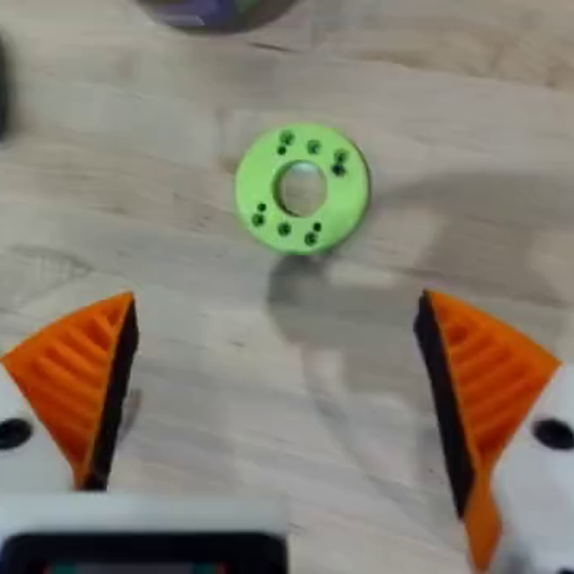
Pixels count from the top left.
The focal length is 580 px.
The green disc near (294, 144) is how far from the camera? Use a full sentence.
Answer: The green disc near (294, 144) is at a depth of 38.7 centimetres.
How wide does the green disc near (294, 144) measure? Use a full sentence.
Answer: The true width of the green disc near (294, 144) is 8.8 centimetres.
